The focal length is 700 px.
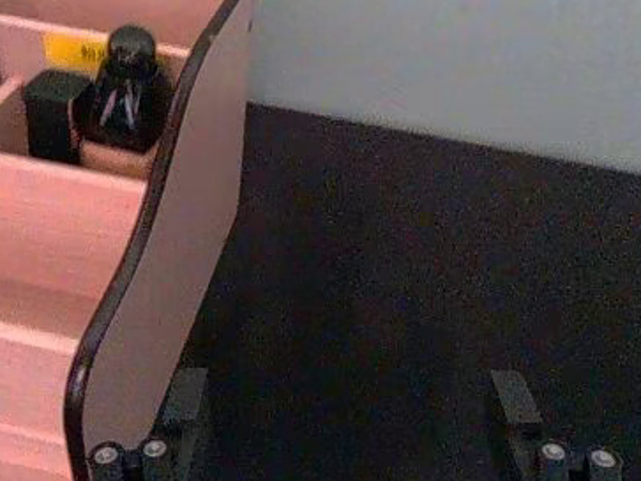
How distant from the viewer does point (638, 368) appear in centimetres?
34.4

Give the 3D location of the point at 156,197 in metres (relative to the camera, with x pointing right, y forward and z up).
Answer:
(-0.053, 0.226, 0.014)

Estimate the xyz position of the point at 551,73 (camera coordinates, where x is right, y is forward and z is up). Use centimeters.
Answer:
(14.8, 43.6, 10.7)

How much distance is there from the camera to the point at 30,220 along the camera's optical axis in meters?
0.249

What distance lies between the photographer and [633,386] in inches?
13.22

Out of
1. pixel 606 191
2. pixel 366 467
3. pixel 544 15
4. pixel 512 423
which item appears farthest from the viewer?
pixel 606 191

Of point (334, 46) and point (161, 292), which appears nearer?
point (161, 292)

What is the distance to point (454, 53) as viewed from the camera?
43.8cm

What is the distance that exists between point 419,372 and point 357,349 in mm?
30

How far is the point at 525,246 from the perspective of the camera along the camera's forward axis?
39.7 cm

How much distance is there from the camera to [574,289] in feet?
1.240

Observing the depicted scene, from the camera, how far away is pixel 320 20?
0.435 m

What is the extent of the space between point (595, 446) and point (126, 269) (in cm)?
21.7

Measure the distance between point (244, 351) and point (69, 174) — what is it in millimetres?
123

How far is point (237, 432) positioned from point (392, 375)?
7.5cm

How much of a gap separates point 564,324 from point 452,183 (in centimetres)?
11.4

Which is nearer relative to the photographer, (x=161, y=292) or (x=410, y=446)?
(x=161, y=292)

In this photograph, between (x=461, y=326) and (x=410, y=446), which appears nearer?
(x=410, y=446)

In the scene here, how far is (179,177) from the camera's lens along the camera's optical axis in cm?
24.5

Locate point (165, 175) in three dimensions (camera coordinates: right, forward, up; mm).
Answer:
(-51, 228, 21)

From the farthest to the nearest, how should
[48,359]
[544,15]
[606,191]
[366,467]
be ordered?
[606,191]
[544,15]
[366,467]
[48,359]

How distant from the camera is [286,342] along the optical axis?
1.074 feet

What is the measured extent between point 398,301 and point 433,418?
6.5 centimetres
